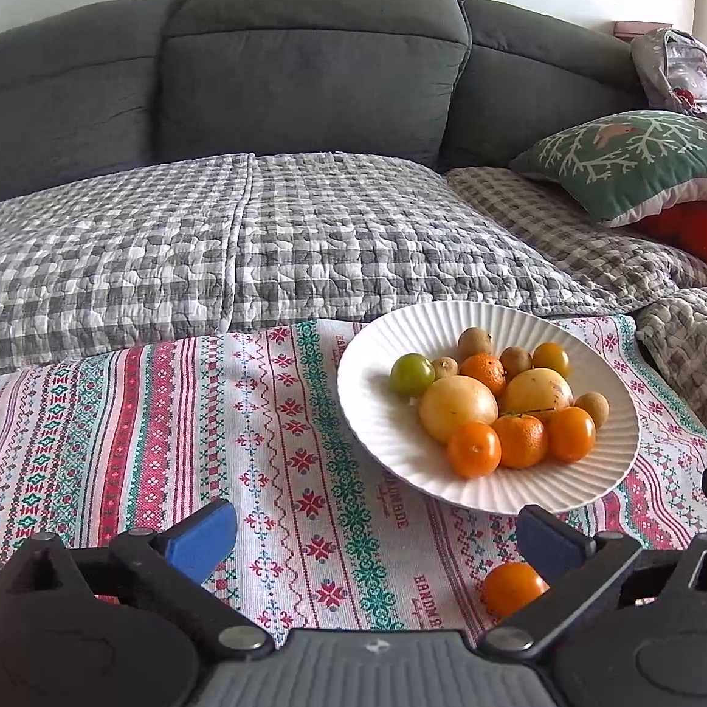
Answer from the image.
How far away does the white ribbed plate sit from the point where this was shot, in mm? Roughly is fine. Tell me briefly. Depth: 283 mm.
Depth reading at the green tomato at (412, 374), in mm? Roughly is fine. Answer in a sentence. I'd say 296 mm.
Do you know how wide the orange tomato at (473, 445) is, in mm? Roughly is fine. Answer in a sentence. That'd be about 30 mm.
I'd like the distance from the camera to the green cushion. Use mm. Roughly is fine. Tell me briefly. 464 mm, roughly.
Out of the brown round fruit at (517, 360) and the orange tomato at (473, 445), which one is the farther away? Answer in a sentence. I'd go with the brown round fruit.
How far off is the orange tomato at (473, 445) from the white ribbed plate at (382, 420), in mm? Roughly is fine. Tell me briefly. Just about 65 mm.
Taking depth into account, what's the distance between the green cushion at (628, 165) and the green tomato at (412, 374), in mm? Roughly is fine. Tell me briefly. Best guess: 452 mm.
